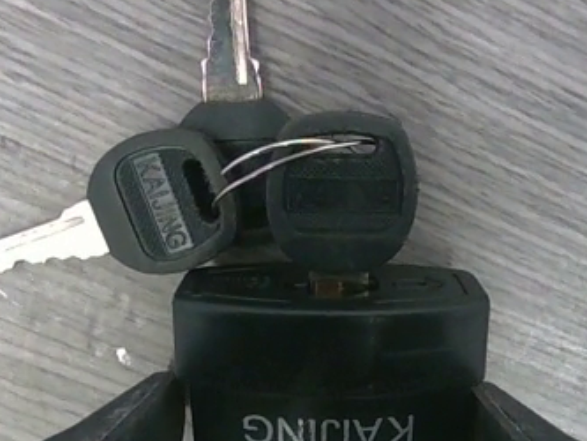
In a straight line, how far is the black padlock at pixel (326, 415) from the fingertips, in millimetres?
Around 27mm, I'd say.
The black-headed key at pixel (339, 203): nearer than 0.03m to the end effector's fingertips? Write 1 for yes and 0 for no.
0
